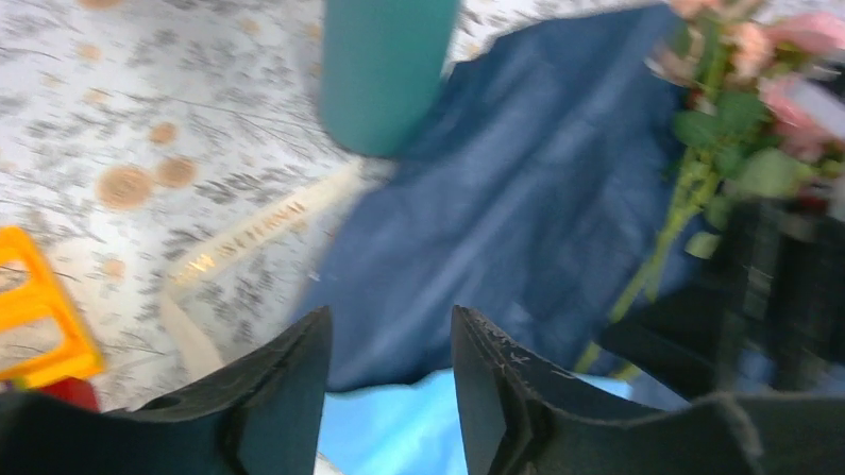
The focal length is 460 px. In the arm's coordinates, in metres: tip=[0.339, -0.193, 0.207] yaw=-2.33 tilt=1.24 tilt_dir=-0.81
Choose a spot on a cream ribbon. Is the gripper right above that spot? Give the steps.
Cream ribbon: at (283, 215)
Going straight down, the gripper lands at: (362, 374)
Gap right in the picture ≈ -0.065 m
Gap up in the picture ≈ 0.126 m
Picture right, in the arm's axes = (cos(yaw), sin(yaw)) = (cos(-2.33), sin(-2.33)) = (-0.688, -0.725)
Picture up, in the arm's axes = (-sin(yaw), cos(yaw)) = (0.725, -0.688)
Move = gap right × picture right + gap up × picture up = -0.065 × (-0.688, -0.725) + 0.126 × (0.725, -0.688) = (0.136, -0.040) m
Goal = tip + move = (0.339, -0.193) + (0.136, -0.040) = (0.475, -0.233) m
Length of the move = √(0.136² + (-0.040)²) = 0.142 m
Lined up (within 0.02 m)? 0.142 ≥ 0.02, so no
